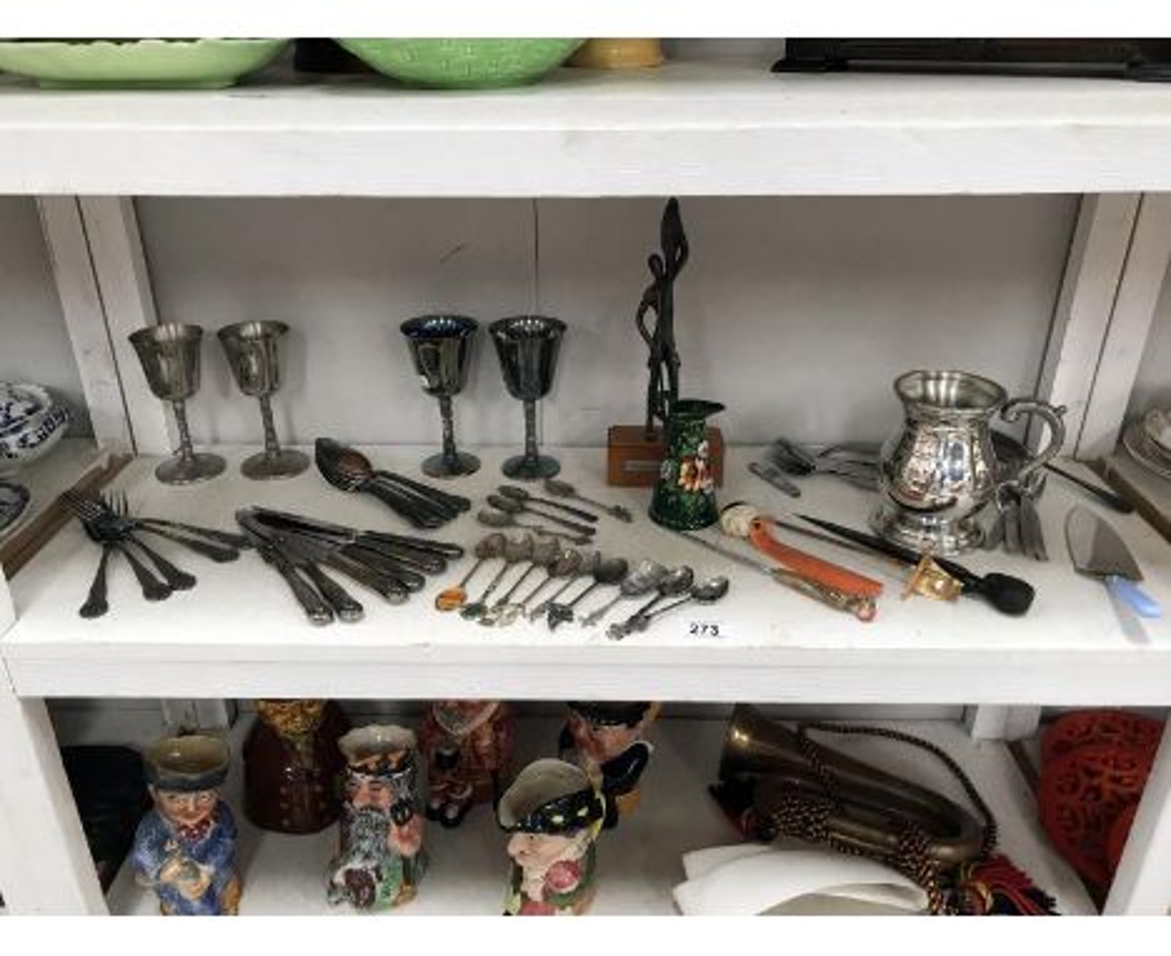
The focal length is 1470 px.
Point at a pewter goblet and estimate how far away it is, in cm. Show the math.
Position in the image: (444, 381)
Endpoints: (439, 316), (451, 476)
Span in pixels = √((451 - 439)² + (476 - 316)²) = 160 px
Real span ≈ 15.3 cm
Depth = focal length · real span / span in pixels = 1470 · 15.3 / 160 = 140.6 cm
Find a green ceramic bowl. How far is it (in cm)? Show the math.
Position in the image: (464, 61)
Endpoints: (339, 41), (564, 61)
Span in pixels = √((564 - 339)² + (61 - 41)²) = 226 px
Real span ≈ 17.0 cm
Depth = focal length · real span / span in pixels = 1470 · 17.0 / 226 = 110.6 cm
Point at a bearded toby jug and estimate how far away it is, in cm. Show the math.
Position in the image: (379, 822)
Endpoints: (374, 907), (384, 727)
Span in pixels = √((384 - 374)² + (907 - 727)²) = 180 px
Real span ≈ 17.7 cm
Depth = focal length · real span / span in pixels = 1470 · 17.7 / 180 = 144.6 cm
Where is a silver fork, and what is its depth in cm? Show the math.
Position in the image: (178, 531)
Endpoints: (101, 499), (238, 554)
Span in pixels = √((238 - 101)² + (554 - 499)²) = 148 px
Real span ≈ 13.5 cm
Depth = focal length · real span / span in pixels = 1470 · 13.5 / 148 = 134.1 cm
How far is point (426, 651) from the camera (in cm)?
122.1
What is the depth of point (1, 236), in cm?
143.7
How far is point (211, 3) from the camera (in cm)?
108.7
